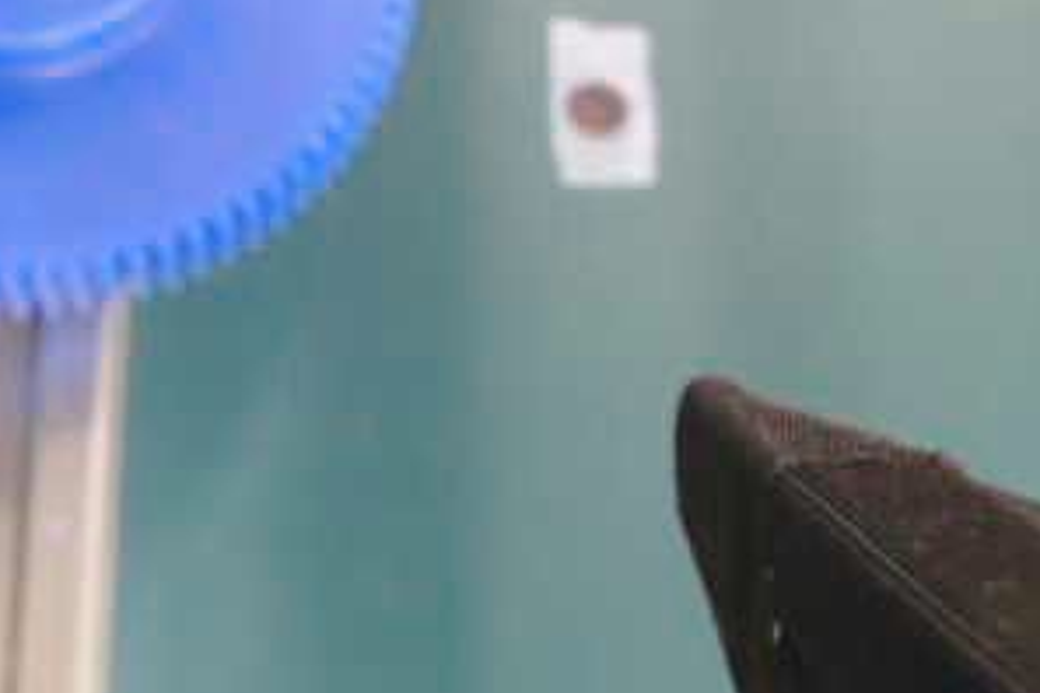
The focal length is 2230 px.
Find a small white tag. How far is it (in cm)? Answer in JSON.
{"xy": [604, 127], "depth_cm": 39.0}
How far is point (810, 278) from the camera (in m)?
0.38
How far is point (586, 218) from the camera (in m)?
0.38
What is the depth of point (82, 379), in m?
0.36
